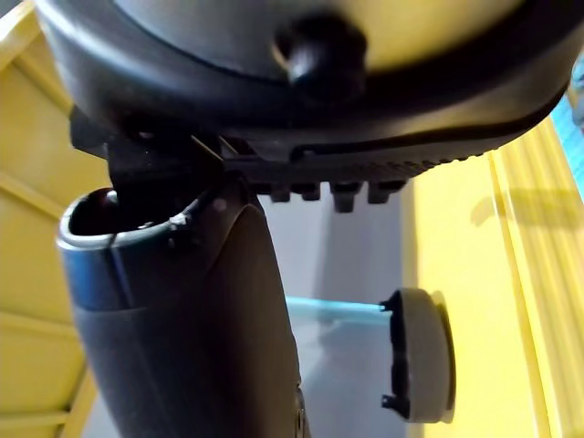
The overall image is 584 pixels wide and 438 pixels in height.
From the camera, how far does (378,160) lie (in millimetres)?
74

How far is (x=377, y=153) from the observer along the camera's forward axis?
7.1cm

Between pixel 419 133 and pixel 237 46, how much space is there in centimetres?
4.3

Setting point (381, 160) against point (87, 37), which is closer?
point (87, 37)

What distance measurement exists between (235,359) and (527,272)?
0.505ft

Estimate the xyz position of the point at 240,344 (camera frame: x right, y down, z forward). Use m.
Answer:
(-0.013, 0.029, 0.065)

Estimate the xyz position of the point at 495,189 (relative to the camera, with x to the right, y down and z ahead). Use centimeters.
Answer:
(12.2, -2.1, 17.1)

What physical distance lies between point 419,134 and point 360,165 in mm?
17

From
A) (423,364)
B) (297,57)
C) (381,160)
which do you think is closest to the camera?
(297,57)

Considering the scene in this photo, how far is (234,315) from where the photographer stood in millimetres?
63

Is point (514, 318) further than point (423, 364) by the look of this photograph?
No

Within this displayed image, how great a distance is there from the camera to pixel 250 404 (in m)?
0.07

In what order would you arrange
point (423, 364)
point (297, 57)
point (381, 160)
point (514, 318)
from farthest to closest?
point (423, 364), point (514, 318), point (381, 160), point (297, 57)

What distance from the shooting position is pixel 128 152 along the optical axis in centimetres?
7.1

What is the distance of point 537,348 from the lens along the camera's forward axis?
13.1 centimetres

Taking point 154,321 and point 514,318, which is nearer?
point 154,321

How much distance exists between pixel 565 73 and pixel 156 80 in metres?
0.09

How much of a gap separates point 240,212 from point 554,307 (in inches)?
6.33

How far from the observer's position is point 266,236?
0.268 feet

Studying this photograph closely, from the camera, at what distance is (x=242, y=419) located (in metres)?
0.07

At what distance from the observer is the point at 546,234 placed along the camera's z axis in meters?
0.15

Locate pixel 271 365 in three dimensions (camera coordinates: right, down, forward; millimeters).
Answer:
(-7, 39, 76)
